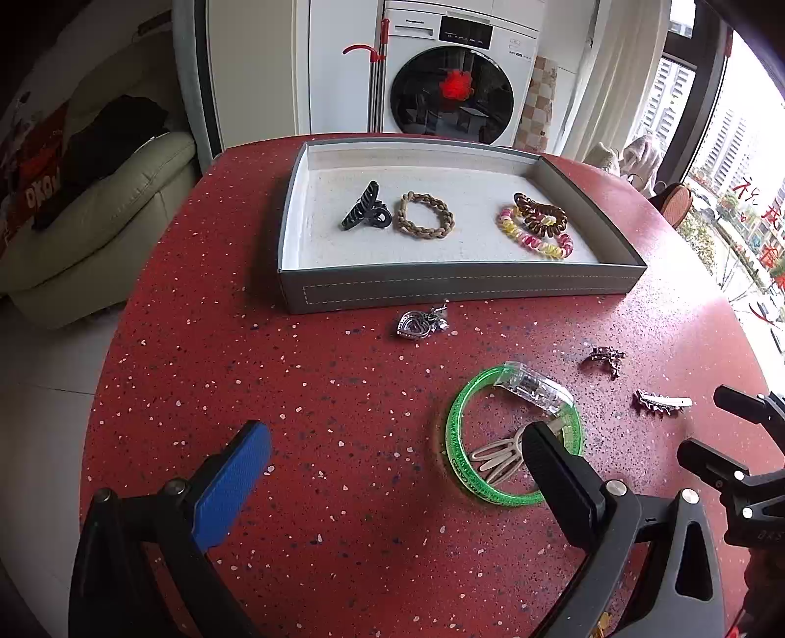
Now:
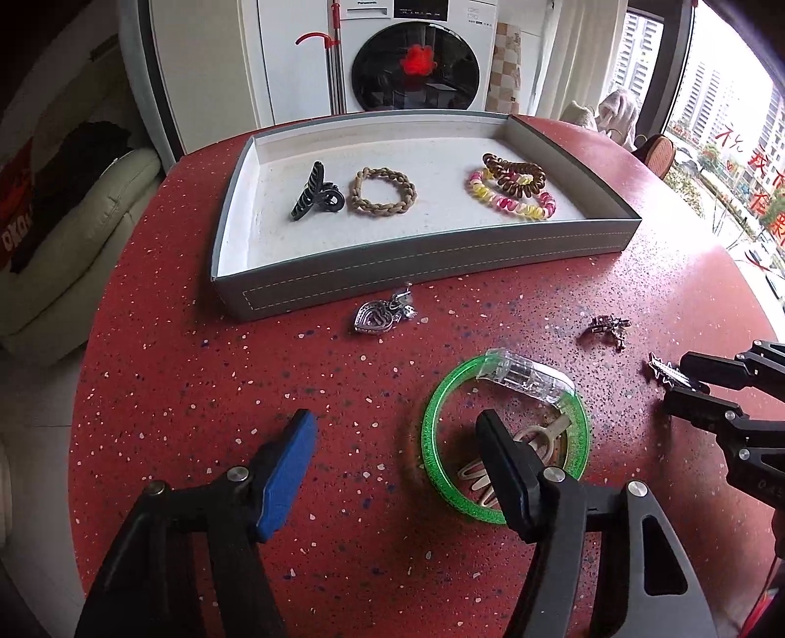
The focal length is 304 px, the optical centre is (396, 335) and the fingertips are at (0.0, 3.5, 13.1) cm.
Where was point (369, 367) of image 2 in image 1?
[406, 366]
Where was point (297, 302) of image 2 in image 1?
[347, 303]
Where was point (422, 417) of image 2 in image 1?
[447, 412]
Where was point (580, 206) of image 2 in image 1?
[594, 250]
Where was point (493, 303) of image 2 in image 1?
[512, 326]
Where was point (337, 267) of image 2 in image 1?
[388, 278]
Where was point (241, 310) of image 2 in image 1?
[295, 303]
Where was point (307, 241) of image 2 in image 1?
[356, 251]
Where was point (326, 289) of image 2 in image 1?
[374, 295]
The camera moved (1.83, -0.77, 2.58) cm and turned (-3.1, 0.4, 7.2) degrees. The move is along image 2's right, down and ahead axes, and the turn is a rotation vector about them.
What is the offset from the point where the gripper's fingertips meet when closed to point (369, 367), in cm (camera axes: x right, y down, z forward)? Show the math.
Match in image 1: (406, 366)
Lens distortion: small
Without the rotation = (406, 366) rotated by (3.1, -0.4, -7.2) degrees = (407, 348)
Shift in x = 407 − 369 = 38 px
Pixels from centre = 407 − 396 = 11 px
Depth = (focal length × move right − pixels from centre × move ahead) ÷ shift = (304 × 1.83 − 11 × 2.58) ÷ 38 = (556.32 − 28.38) ÷ 38 = 527.94 ÷ 38 = 13.9 cm
Right of the camera = (x − centre x) × depth ÷ focal length = (369 − 396) × 13.9 ÷ 304 = -1.2 cm
Down from the camera = (y − centre y) × depth ÷ focal length = (367 − 335) × 13.9 ÷ 304 = 1.5 cm
From the fingertips = (right, down, depth) − fingertips = (-1.2, 1.5, 13.9) − (0.0, 3.5, 13.1) = (-1.2, -2.0, 0.8) cm
Between the fingers? maybe
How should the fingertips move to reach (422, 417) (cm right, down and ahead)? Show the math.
Match in image 1: (447, 412)
Lens distortion: small
Without the rotation = (447, 412) rotated by (3.1, -0.4, -7.2) degrees = (452, 388)
Shift in x = 452 − 422 = 30 px
Pixels from centre = 452 − 396 = 56 px
Depth = (focal length × move right − pixels from centre × move ahead) ÷ shift = (304 × 1.83 − 56 × 2.58) ÷ 30 = (556.32 − 144.48) ÷ 30 = 411.84 ÷ 30 = 13.7 cm
Right of the camera = (x − centre x) × depth ÷ focal length = (422 − 396) × 13.7 ÷ 304 = 1.2 cm
Down from the camera = (y − centre y) × depth ÷ focal length = (417 − 335) × 13.7 ÷ 304 = 3.7 cm
From the fingertips = (right, down, depth) − fingertips = (1.2, 3.7, 13.7) − (0.0, 3.5, 13.1) = (1.2, 0.2, 0.6) cm
Between the fingers? maybe
